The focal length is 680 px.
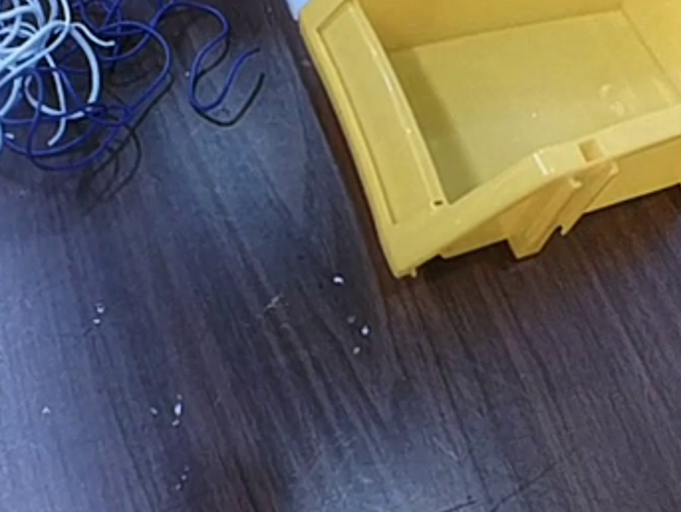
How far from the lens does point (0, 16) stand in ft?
0.761

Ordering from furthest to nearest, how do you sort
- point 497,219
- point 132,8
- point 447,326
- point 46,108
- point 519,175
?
point 132,8, point 46,108, point 447,326, point 497,219, point 519,175

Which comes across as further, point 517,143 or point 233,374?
point 517,143

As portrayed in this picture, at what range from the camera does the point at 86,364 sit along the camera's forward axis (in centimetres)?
23.4

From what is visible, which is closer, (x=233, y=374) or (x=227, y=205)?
(x=233, y=374)

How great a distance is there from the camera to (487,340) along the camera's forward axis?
24.4 centimetres

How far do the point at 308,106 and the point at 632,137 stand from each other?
141 millimetres

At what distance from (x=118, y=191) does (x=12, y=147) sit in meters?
0.057

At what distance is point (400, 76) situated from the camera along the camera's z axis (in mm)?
286

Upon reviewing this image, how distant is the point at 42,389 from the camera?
0.229 m

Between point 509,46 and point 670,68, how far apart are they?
8.1 cm

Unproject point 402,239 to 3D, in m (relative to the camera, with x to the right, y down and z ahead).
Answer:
(0.020, -0.005, 0.220)

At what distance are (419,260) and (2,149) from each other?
18.7 cm

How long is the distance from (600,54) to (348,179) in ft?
0.464

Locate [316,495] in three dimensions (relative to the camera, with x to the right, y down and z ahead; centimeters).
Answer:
(-0.8, 8.1, 22.0)

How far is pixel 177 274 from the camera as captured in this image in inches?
9.81

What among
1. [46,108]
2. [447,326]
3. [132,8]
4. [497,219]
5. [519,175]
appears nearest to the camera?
[519,175]

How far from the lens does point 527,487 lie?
0.223 m

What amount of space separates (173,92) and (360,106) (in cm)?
9.3

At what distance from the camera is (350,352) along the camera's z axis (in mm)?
240

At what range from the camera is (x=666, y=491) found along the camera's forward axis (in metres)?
0.222

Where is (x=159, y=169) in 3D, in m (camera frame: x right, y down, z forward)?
(-0.074, -0.035, 0.267)

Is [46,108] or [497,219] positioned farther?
[46,108]
